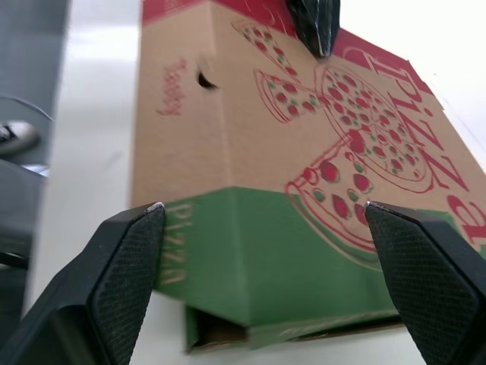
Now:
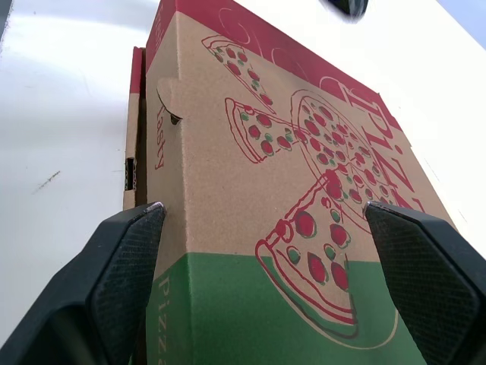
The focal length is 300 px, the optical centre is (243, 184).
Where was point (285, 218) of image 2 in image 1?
[311, 166]
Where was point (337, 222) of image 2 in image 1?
[360, 172]
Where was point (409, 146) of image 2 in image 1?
[441, 109]
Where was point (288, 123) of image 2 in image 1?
[312, 91]
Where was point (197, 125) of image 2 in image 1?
[232, 93]
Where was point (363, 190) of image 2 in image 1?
[387, 147]
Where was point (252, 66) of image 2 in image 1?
[277, 43]
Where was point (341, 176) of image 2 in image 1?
[364, 135]
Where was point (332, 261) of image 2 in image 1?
[355, 202]
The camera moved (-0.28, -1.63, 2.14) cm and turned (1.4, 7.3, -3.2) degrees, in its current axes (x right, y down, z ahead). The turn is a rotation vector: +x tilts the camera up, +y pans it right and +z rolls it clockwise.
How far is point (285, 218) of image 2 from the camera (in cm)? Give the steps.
In image 1: (311, 166)
Lens distortion: small
With the camera's turn undone = (311, 166) rotated by (-1.4, -7.3, 3.2) degrees = (272, 176)
Shift in y = 176 - 218 = -42 px
Pixels from centre = 176 - 184 = -8 px
Depth = (focal length · move down - pixels from centre · move ahead) / shift = (300 · (-1.63) - (-8) · 2.14) / (-42) = (-489 - (-17.12)) / (-42) = -471.88 / (-42) = 11.2 cm
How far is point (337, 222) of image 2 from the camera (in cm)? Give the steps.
In image 1: (360, 172)
Lens distortion: small
With the camera's turn undone = (360, 172) rotated by (-1.4, -7.3, 3.2) degrees = (318, 185)
Shift in y = 185 - 222 = -37 px
Pixels from centre = 185 - 184 = 1 px
Depth = (focal length · move down - pixels from centre · move ahead) / shift = (300 · (-1.63) - 1 · 2.14) / (-37) = (-489 - 2.14) / (-37) = -491.14 / (-37) = 13.3 cm
